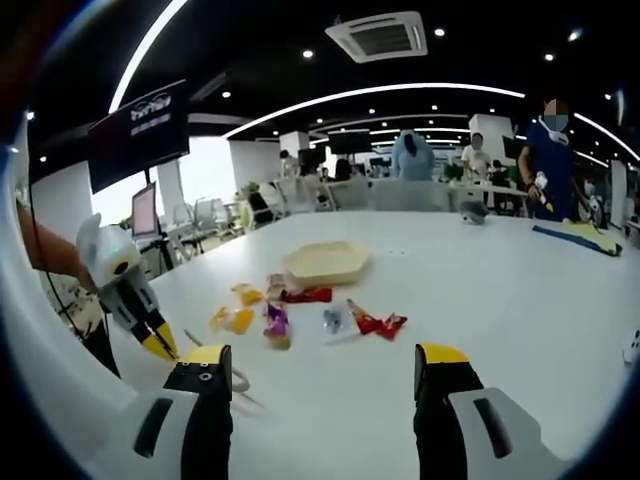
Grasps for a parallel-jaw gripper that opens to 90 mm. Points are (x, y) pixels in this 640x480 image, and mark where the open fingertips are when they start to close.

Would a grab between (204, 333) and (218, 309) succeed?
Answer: No

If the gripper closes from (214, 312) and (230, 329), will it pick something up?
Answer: No

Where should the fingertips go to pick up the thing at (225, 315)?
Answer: [[209, 336], [235, 307]]

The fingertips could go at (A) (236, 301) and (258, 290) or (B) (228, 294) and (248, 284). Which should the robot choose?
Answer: A

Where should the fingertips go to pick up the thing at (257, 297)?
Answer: [[233, 301], [265, 290]]

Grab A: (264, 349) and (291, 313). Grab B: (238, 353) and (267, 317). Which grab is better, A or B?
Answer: A

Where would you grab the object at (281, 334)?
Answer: [[263, 328], [296, 324]]

